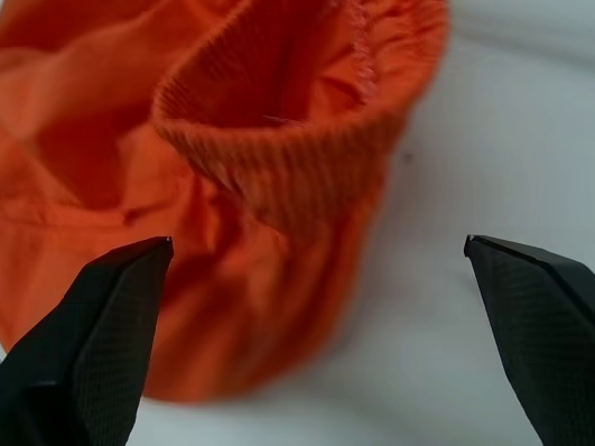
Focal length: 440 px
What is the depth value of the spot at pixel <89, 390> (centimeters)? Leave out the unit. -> 6.1
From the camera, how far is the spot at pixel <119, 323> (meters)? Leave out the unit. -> 0.071
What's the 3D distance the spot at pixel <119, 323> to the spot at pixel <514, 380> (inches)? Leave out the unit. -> 2.9
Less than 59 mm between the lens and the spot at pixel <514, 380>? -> No
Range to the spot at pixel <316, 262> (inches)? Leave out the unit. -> 4.4
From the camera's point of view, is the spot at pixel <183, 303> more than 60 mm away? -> Yes
